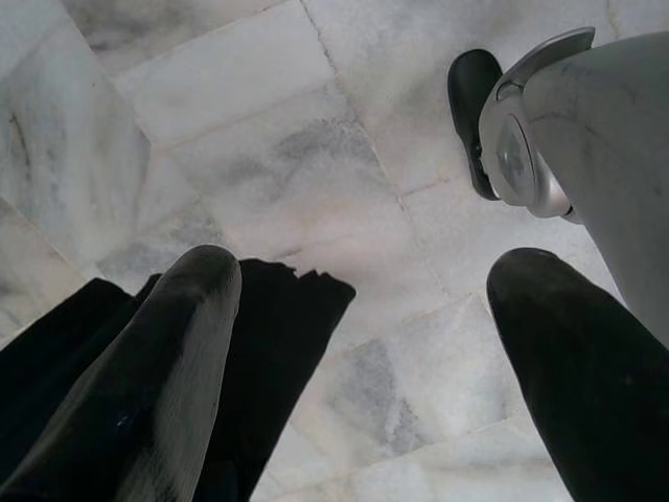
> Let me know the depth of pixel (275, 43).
About 52.9 centimetres from the camera.
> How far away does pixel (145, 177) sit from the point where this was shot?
Somewhere near 62.5 centimetres.
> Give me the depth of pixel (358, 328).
It's 66.7 centimetres away.
